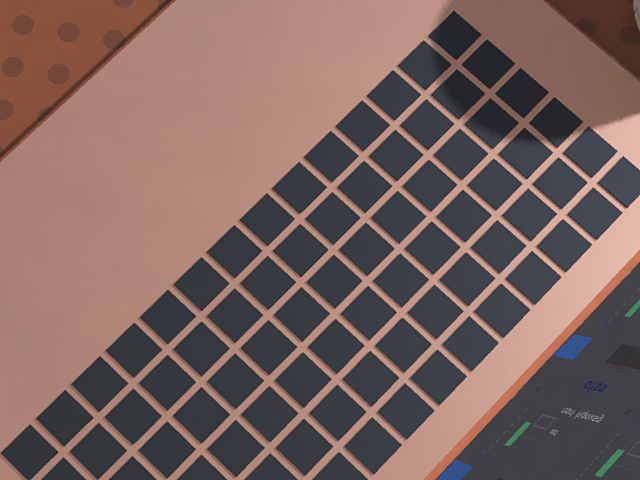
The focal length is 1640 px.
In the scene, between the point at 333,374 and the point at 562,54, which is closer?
the point at 333,374

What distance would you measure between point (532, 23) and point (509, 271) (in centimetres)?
11.1

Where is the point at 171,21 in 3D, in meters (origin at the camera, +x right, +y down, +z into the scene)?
(-0.063, -0.093, 0.695)

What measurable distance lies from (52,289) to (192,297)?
0.186ft

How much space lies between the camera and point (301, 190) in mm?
672

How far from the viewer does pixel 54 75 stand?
70.0 cm

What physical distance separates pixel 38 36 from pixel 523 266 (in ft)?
0.756

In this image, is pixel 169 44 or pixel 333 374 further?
pixel 169 44

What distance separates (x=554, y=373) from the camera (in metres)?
0.629

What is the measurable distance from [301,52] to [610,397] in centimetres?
20.7

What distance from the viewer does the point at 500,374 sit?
2.135 feet

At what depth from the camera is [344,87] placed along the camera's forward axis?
0.687m

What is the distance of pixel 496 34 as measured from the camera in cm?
69.5

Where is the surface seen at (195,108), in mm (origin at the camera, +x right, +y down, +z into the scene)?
(-52, -55, 683)

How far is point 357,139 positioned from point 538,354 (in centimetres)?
11.6

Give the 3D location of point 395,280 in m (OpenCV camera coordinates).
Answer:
(0.031, 0.016, 0.661)

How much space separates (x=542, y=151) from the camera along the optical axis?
0.678 m

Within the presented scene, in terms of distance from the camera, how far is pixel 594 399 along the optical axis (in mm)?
589

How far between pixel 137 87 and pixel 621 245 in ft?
0.692

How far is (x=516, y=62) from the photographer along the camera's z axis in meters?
0.691
